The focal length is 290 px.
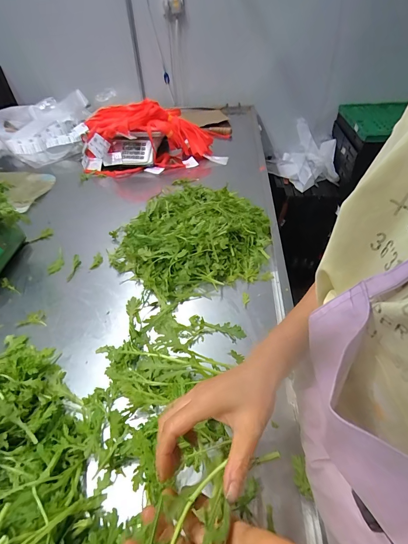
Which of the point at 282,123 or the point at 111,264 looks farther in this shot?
the point at 282,123

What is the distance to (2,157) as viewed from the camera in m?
1.036

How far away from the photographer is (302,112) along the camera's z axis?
1446mm

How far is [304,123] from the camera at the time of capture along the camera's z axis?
1430mm

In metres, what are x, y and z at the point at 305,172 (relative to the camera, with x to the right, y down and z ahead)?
(0.447, -0.437, 1.282)

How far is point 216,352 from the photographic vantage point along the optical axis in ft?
1.575

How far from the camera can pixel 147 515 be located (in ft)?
0.823

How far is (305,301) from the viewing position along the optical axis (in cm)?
34.8

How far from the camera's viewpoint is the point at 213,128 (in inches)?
44.88

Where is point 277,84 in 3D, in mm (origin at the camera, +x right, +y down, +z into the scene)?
(362, -921, 1426)

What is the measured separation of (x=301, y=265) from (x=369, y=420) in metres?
1.354

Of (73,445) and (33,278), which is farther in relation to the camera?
(33,278)

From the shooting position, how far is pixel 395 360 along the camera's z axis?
0.203 meters

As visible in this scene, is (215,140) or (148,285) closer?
(148,285)

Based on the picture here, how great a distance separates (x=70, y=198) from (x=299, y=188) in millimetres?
928

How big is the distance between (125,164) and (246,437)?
881 millimetres

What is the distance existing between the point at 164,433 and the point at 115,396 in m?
0.196

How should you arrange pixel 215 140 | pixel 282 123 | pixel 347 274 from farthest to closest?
pixel 282 123
pixel 215 140
pixel 347 274

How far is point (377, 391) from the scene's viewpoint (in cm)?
21.9

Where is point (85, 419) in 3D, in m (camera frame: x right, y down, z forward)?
(-0.166, 0.207, 0.407)

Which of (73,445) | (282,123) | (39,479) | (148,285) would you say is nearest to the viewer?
(39,479)

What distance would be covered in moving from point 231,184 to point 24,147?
724 millimetres

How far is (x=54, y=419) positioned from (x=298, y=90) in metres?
1.684
